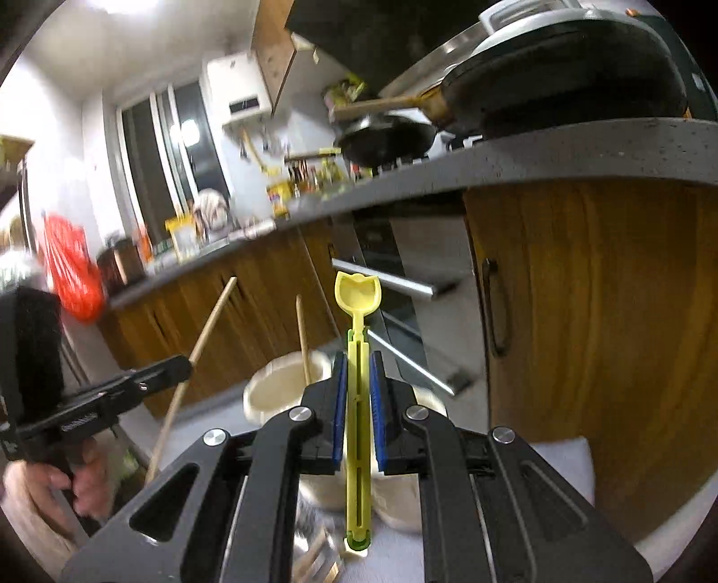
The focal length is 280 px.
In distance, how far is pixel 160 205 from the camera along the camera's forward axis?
150.3 centimetres

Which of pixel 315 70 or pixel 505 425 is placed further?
pixel 315 70

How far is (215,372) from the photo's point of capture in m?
1.245

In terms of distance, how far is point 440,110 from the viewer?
1.531 ft

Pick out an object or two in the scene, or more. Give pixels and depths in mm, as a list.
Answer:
- cup (278, 390): 240 mm
- yellow-green plastic spoon (358, 292): 155 mm

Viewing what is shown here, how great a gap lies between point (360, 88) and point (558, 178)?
1.225 m

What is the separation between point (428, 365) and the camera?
2.034 ft

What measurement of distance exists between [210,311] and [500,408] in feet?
4.023

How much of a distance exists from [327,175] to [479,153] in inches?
54.76

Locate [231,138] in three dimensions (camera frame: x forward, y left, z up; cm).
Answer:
(149.4, 82.4, 103.6)

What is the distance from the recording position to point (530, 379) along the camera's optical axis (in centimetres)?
32.2

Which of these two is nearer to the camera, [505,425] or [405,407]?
[405,407]

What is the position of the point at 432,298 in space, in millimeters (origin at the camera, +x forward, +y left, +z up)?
(401, -115, -7)

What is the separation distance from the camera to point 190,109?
144.1 centimetres

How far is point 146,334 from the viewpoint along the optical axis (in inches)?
41.83

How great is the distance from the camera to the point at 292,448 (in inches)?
2.61

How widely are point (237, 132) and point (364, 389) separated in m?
1.935

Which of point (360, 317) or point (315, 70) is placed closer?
point (360, 317)
